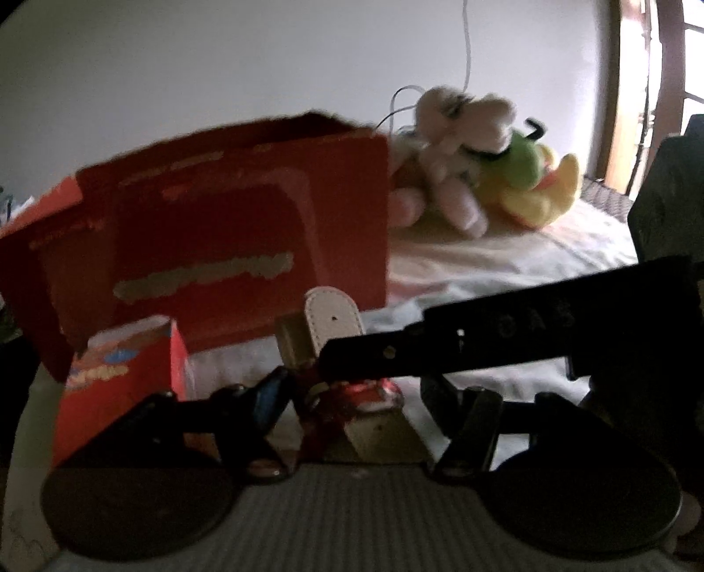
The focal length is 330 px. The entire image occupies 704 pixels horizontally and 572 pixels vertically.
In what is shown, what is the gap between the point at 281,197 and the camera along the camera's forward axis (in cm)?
17.1

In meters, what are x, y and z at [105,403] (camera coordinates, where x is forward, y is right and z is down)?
(0.119, -0.127, 0.055)

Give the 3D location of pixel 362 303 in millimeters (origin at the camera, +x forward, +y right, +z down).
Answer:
(236, 0, 7)

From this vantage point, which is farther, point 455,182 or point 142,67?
point 142,67

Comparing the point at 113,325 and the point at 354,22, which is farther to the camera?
the point at 354,22

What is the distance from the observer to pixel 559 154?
1.027 metres

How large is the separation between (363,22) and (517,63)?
525 millimetres

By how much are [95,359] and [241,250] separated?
0.375 ft

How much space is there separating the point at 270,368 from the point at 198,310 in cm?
5.9

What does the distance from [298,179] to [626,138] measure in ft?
5.509

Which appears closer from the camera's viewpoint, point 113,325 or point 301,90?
point 113,325

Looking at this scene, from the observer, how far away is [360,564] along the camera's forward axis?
3.7cm

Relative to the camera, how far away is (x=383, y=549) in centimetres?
4.0

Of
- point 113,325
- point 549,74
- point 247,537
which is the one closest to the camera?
point 247,537

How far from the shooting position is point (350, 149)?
17.0cm

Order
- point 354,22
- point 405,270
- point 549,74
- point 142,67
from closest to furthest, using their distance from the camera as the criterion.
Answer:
1. point 405,270
2. point 142,67
3. point 354,22
4. point 549,74

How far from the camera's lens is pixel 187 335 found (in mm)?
194

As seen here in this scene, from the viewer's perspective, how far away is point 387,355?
4.38 inches

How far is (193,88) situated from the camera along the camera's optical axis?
54.1 centimetres

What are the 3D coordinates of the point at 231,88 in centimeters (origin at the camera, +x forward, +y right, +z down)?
(57.8, -28.7, -45.0)

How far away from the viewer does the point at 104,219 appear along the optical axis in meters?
0.134

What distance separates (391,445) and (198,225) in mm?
144

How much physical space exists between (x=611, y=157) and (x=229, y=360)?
1.622 m
